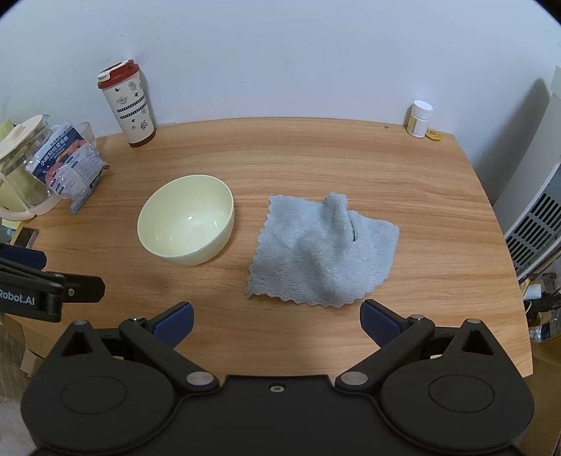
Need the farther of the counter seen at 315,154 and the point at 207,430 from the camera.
The counter seen at 315,154 is farther.
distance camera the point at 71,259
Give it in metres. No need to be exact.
Roughly 0.34 m from the viewpoint.
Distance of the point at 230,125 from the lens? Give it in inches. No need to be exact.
About 19 in from the camera.
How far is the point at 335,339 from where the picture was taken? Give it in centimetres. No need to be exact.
Looks like 25 cm.
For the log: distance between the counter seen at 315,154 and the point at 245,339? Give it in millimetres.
It comes to 305 mm.
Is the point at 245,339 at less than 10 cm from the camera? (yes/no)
no
